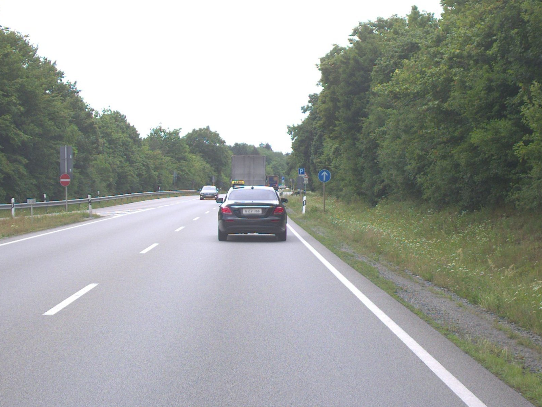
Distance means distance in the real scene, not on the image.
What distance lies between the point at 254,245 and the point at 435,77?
8.62 meters

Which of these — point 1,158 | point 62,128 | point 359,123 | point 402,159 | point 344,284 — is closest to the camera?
point 344,284

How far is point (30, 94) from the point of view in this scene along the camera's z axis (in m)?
75.9

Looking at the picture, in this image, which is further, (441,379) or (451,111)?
(451,111)

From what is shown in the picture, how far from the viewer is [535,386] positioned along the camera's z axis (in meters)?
8.84

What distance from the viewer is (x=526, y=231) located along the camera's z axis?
2802 cm

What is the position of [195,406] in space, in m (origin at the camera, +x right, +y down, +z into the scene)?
(-0.52, 1.39, 8.01)

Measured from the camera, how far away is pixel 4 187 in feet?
236

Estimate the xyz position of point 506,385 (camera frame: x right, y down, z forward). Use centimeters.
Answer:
(181, 139, 895)

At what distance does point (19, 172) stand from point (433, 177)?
36.8 metres

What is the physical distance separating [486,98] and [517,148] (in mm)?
1457

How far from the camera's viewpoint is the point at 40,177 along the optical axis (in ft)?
254

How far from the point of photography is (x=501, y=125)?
94.0ft

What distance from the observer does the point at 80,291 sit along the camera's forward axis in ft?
54.5

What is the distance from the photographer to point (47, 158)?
77420 mm

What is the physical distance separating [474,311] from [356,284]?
336cm

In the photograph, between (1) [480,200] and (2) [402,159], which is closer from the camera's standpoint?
(1) [480,200]

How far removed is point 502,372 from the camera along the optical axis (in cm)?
954

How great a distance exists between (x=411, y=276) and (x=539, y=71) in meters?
6.63

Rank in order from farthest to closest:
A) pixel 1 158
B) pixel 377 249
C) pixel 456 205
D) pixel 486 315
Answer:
pixel 1 158 > pixel 456 205 > pixel 377 249 > pixel 486 315

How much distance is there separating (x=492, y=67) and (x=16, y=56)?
49.2m

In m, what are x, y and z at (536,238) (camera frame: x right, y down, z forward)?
(6.12, 0.81, 26.91)

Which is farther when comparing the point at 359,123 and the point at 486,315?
the point at 359,123
